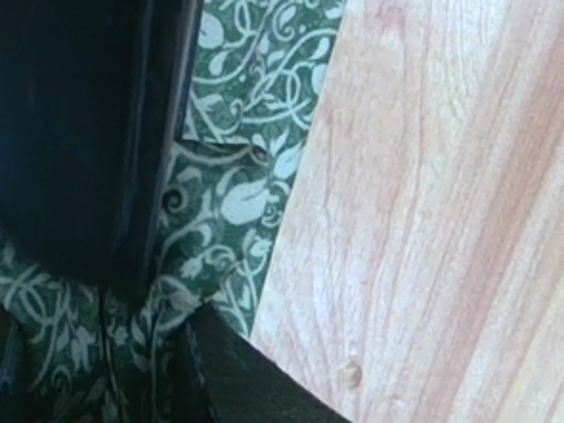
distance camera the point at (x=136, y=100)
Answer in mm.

87

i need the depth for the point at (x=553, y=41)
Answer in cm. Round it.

16

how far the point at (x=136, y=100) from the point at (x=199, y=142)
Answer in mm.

34

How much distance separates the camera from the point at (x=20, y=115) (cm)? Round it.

9

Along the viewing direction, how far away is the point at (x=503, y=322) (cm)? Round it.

17

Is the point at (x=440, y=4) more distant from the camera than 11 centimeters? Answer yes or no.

Yes

